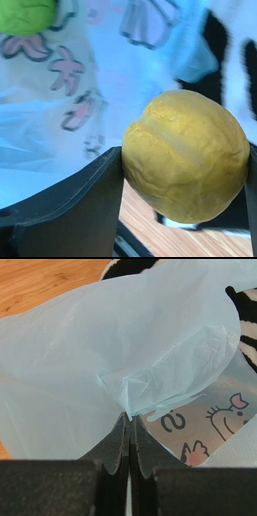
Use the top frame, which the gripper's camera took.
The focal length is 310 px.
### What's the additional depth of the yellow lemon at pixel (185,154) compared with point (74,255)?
approximately 3.3 cm

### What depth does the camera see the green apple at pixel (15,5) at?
approximately 31.7 cm

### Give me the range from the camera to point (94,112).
approximately 34.0 cm

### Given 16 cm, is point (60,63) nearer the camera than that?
no

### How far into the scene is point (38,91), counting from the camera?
approximately 38.3 cm

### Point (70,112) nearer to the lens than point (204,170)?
no

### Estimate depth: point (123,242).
approximately 35.1 cm

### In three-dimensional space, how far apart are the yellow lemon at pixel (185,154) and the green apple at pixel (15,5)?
approximately 27.1 cm

